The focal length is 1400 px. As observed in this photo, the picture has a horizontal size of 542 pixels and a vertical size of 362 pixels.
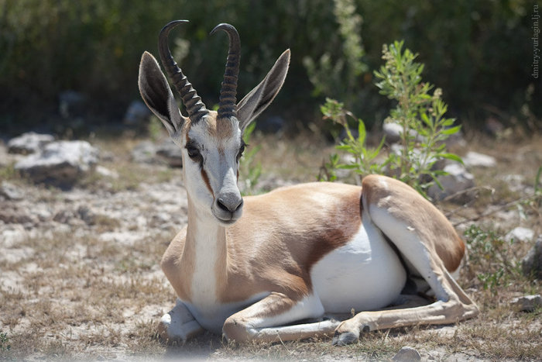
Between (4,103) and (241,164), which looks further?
(4,103)

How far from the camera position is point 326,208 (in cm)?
1023

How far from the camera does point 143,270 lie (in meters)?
12.3

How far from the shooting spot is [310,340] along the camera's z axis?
906cm

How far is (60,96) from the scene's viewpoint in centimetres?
2414

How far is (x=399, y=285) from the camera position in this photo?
1037 cm

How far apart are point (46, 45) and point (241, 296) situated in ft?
50.7

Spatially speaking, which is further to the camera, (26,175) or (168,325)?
(26,175)

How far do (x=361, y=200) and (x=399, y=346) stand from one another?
2036 millimetres

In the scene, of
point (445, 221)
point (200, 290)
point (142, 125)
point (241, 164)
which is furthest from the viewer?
point (142, 125)

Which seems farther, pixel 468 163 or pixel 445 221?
pixel 468 163

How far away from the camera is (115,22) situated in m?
24.1

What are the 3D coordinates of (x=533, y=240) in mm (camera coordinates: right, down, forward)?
(2394, 543, 12758)

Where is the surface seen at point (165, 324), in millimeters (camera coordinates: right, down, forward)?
(-685, 928, 9078)

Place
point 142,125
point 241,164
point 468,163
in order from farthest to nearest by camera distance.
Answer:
point 142,125 > point 468,163 > point 241,164

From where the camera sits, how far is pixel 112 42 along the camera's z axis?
24250 millimetres

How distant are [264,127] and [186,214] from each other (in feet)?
25.7

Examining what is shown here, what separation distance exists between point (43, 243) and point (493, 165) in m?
7.69

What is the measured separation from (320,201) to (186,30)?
47.9 feet

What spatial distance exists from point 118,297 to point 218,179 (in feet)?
10.2

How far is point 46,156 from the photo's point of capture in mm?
17141

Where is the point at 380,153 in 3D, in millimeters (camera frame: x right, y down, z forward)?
(1453, -359, 18578)

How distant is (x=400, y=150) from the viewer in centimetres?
1235
